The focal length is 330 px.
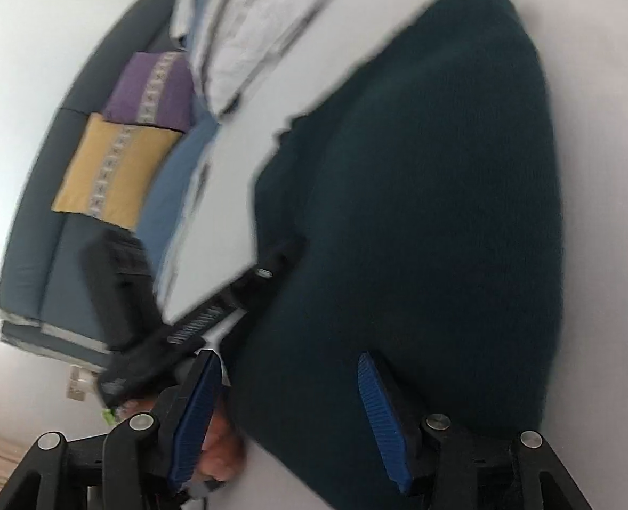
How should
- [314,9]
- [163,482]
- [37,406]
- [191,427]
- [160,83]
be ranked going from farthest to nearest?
[37,406], [160,83], [314,9], [191,427], [163,482]

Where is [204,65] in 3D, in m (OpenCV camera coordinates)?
(-0.231, -0.421, 0.603)

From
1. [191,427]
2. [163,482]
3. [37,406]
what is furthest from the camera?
[37,406]

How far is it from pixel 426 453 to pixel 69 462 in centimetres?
9.0

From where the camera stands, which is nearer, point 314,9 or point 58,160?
point 314,9

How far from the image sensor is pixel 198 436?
8.0 cm

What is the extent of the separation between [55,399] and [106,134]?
1.756 m

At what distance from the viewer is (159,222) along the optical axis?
0.956 meters

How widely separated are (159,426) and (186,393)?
17 millimetres

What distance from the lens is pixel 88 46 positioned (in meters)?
1.306

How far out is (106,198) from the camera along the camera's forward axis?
106.8cm

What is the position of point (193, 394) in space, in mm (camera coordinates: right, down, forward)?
(-36, 41, 86)

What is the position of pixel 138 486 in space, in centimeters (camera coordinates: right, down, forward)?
(-3.6, 4.8, 4.8)

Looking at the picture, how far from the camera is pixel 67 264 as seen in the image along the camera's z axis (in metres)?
1.187

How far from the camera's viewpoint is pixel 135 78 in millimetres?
1038

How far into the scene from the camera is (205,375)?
9.8 cm

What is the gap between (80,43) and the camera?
127.5 cm

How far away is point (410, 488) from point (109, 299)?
0.689ft

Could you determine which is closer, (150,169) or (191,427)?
(191,427)

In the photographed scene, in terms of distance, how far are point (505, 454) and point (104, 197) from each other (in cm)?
135.0

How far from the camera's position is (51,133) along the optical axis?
110.6 cm

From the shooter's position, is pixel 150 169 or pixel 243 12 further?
pixel 150 169

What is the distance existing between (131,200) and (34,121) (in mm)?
1069
